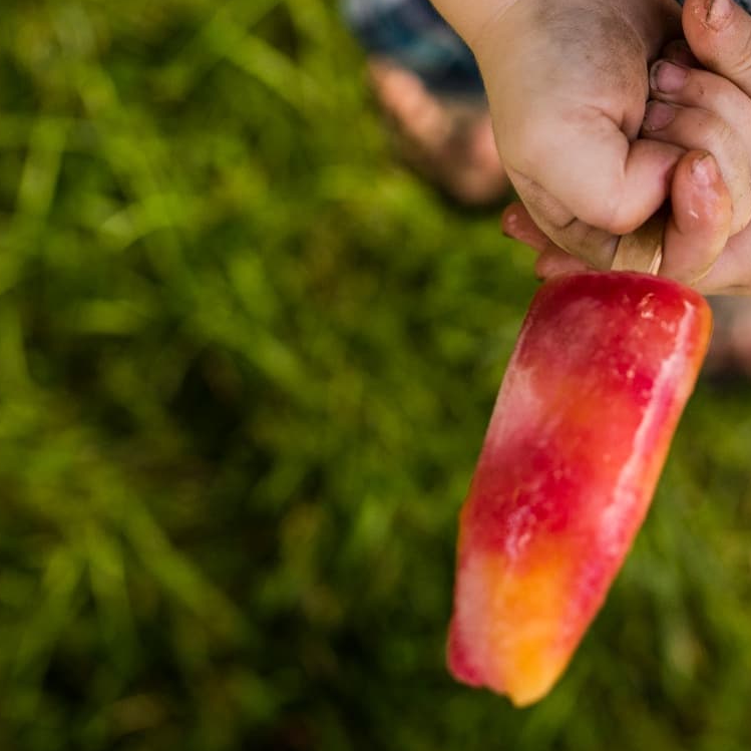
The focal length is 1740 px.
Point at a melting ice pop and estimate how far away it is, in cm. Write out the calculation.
Position in the image: (569, 464)
Endpoints: (488, 685), (657, 228)
Span in the image = sqrt((657 - 488)**2 + (685 - 228)**2) = 487 px
Actual span ~ 9.5 cm
Distance from the camera = focal length * actual span / span in the image = 1740 * 9.5 / 487 = 33.9 cm
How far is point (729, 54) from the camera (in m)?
0.36
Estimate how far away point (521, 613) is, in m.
0.34
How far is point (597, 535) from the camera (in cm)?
33.6
